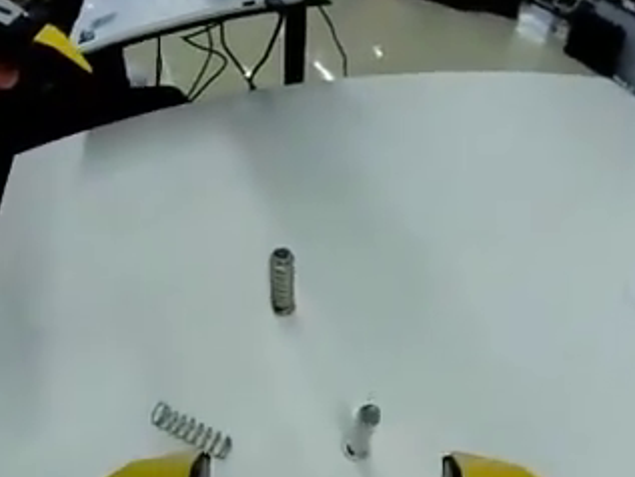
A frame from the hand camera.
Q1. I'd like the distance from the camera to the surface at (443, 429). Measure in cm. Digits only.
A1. 23.8

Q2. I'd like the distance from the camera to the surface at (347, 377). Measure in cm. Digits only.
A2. 26.4

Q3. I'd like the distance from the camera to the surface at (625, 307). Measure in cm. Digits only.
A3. 31.3

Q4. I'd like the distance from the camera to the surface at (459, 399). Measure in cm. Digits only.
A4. 25.4

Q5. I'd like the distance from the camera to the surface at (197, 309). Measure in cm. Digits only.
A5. 29.5

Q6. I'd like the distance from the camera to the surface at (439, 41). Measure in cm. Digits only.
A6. 311.0

